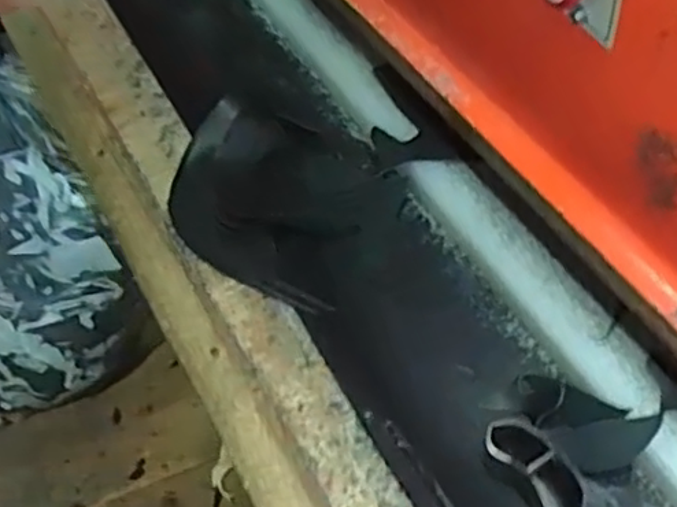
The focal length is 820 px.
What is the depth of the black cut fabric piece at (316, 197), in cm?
67.7
